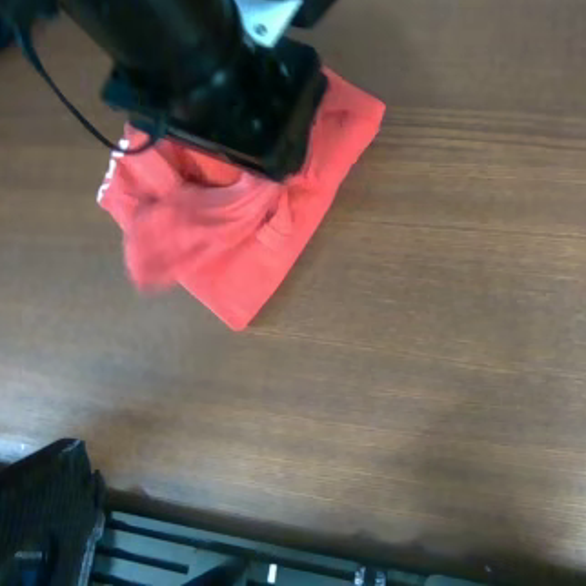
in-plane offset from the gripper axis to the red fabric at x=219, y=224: left 120 mm; down 101 mm
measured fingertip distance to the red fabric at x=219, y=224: 399 mm
